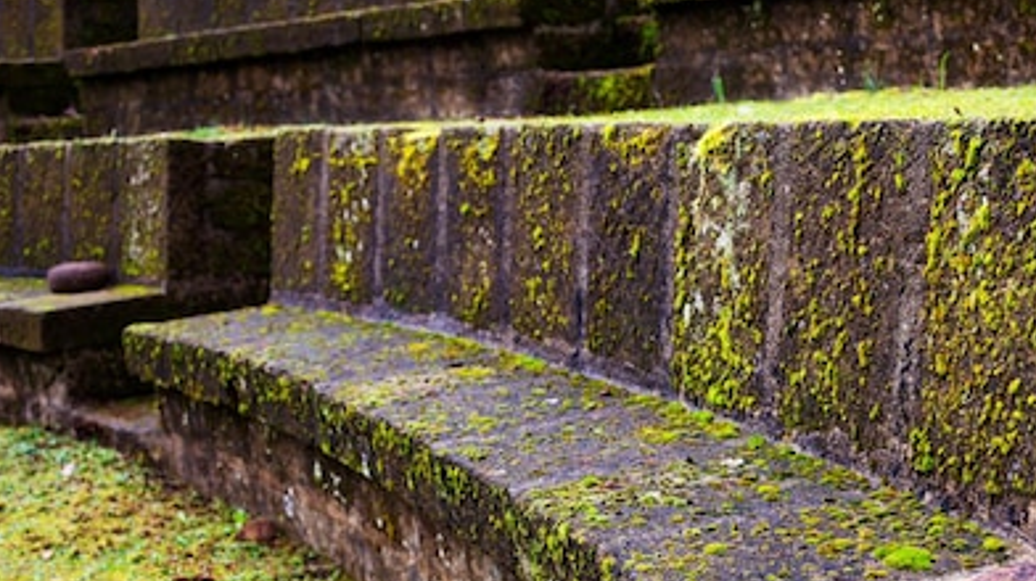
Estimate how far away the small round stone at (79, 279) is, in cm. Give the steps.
Edge pixels: (45, 279), (114, 275)
Real span ≈ 22.9 cm
Span in pixels = √((114 - 45)² + (279 - 275)²) = 69 px
Focal length ≈ 1420 px
Depth = focal length × real span / span in pixels = 1420 × 22.9 / 69 = 471.3 cm
